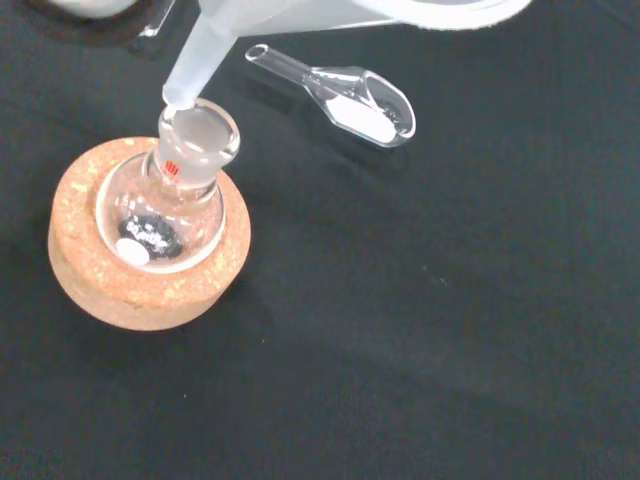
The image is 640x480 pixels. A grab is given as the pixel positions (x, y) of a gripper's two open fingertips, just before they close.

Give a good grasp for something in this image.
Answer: [[344, 140], [347, 66]]

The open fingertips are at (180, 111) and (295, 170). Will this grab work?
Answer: No

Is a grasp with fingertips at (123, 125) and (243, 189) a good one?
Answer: Yes

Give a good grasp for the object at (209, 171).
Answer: [[111, 130], [245, 198]]

